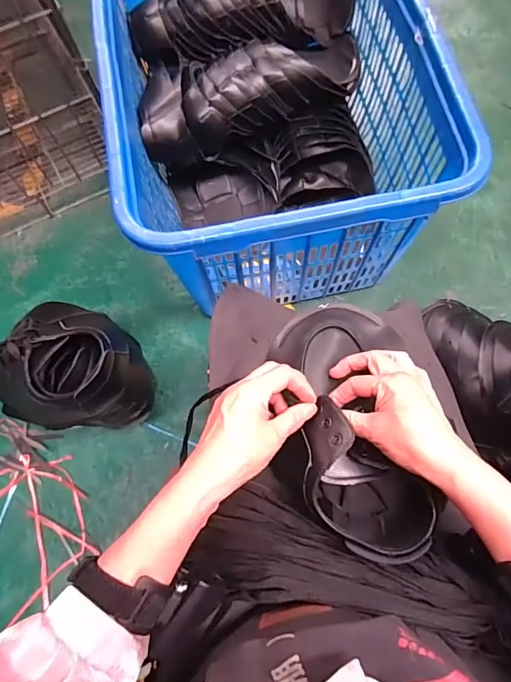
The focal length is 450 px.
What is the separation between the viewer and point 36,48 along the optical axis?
115.6 cm

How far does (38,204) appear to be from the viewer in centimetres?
100.9

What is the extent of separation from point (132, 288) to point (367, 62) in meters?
0.657

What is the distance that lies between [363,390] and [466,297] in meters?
0.624

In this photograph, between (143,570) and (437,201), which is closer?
(143,570)

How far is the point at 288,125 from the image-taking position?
94.1 cm

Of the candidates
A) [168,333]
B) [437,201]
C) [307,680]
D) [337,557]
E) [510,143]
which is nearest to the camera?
[307,680]

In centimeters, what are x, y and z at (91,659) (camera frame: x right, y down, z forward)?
(-10.7, 20.9, 30.5)

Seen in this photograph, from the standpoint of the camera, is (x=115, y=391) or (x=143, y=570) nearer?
(x=143, y=570)

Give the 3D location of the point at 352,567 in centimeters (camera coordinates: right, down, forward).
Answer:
(8.4, 19.3, 38.3)

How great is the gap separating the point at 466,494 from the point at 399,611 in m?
0.120

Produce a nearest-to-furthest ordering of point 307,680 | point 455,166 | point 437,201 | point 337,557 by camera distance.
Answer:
point 307,680 → point 337,557 → point 437,201 → point 455,166

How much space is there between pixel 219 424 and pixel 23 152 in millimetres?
973

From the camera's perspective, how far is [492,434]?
0.602 meters

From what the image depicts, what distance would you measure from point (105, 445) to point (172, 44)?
766mm

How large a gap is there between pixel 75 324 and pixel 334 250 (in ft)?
1.298

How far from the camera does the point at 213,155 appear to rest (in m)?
0.877

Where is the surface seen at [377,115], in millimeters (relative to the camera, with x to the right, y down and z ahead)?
(245, -450, 882)

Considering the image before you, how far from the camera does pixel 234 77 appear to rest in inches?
31.51

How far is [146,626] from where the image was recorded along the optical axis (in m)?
0.324

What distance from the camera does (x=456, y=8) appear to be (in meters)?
1.245

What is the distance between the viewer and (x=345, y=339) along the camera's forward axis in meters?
0.475

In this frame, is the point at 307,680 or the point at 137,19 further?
the point at 137,19
